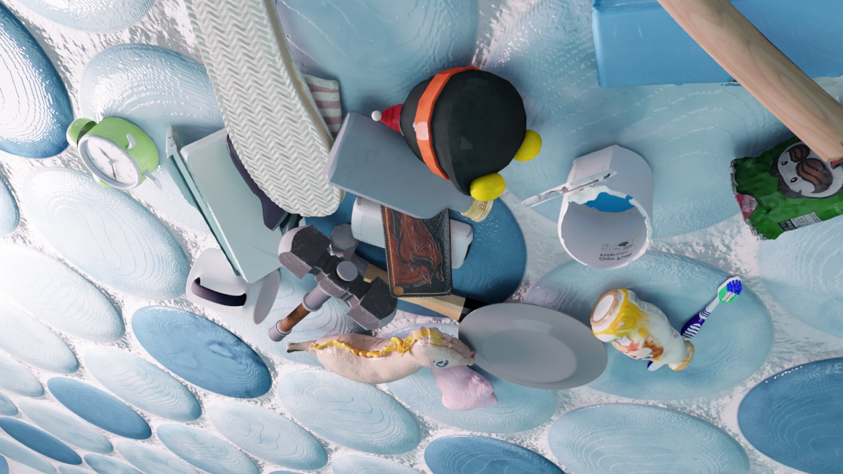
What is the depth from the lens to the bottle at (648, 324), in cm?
65.1
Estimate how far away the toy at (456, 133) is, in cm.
52.2
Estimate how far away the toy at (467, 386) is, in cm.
85.2
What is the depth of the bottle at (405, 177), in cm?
58.1
